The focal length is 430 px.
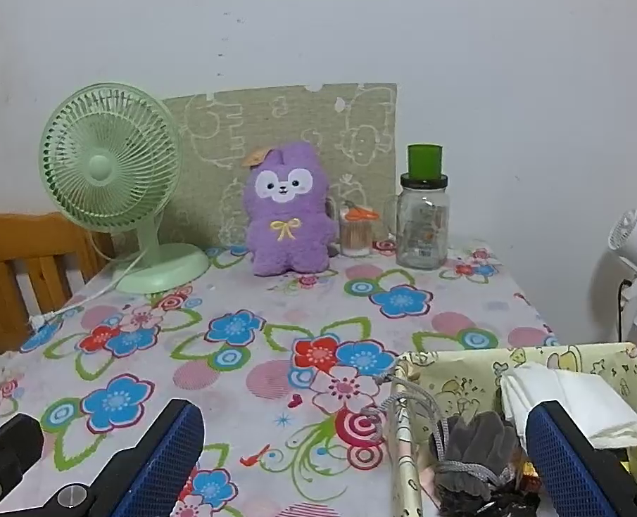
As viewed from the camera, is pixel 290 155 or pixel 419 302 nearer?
pixel 419 302

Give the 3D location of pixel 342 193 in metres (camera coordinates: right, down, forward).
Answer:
(0.041, -0.115, 0.764)

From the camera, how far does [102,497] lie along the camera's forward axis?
0.069m

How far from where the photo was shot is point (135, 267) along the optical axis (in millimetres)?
681

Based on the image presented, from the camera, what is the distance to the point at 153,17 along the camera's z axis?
2.135 feet

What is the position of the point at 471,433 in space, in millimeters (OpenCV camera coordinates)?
(91, 106, 236)

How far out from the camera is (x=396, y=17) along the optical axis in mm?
641

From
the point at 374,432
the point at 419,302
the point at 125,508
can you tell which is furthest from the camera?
the point at 419,302

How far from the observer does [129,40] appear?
0.667 m

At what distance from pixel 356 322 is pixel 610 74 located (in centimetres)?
67.3

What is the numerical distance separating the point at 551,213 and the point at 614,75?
31.3 cm

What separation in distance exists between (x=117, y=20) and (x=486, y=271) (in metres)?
0.784

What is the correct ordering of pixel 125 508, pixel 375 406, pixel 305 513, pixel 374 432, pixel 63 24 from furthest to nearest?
pixel 63 24 → pixel 375 406 → pixel 374 432 → pixel 305 513 → pixel 125 508

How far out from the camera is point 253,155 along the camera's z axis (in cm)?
74.3

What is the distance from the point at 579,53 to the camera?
62.7 centimetres

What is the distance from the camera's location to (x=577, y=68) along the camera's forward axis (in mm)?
640

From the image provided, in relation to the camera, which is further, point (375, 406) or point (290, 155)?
point (290, 155)

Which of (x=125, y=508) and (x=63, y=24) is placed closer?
(x=125, y=508)

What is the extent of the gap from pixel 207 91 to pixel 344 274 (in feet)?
1.303

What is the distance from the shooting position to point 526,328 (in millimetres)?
481

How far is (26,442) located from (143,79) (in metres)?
0.726

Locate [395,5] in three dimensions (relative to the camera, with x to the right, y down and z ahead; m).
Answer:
(0.118, -0.427, 0.633)

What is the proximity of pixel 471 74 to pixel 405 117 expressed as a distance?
5.49 inches
